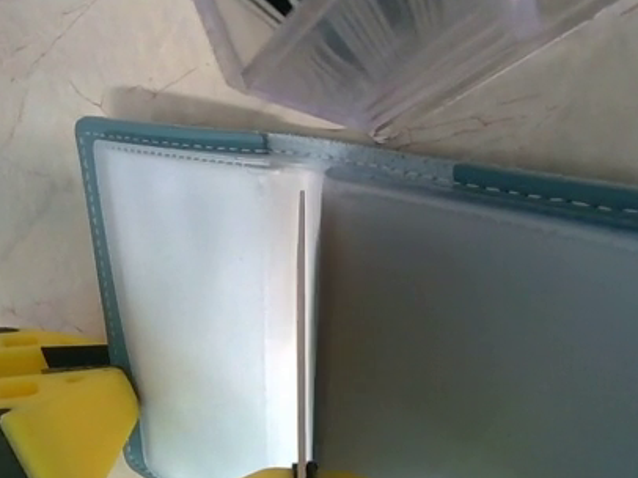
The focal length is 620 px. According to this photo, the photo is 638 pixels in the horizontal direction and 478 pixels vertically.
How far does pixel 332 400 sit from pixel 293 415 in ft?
0.035

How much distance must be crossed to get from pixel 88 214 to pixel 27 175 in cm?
5.1

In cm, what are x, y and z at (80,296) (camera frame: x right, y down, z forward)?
(-7.6, 1.8, 19.3)

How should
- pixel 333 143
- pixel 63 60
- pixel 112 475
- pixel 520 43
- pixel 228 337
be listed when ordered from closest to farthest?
pixel 520 43, pixel 333 143, pixel 228 337, pixel 63 60, pixel 112 475

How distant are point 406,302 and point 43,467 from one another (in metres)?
0.091

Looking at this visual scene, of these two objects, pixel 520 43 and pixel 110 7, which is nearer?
pixel 520 43

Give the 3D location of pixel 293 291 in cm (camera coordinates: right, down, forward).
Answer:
(-0.5, 1.1, 12.4)

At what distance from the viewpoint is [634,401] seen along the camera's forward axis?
0.086 metres

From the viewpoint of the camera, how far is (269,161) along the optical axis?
11.9 cm

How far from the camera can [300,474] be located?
0.268 ft

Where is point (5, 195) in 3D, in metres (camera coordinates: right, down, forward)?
(-0.110, -0.015, 0.212)

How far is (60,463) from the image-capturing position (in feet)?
0.453

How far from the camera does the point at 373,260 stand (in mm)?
112

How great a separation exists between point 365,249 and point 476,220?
0.076ft

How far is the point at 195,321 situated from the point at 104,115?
2.42 inches

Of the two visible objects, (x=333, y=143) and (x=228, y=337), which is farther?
(x=228, y=337)

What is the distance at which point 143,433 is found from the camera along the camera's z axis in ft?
0.572

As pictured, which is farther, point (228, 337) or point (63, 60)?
point (63, 60)

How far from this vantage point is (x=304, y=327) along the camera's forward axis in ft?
0.392

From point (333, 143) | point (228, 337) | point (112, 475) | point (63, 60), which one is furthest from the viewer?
point (112, 475)

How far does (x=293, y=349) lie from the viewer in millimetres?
127

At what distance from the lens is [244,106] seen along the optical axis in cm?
12.9

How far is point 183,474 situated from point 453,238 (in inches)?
4.30
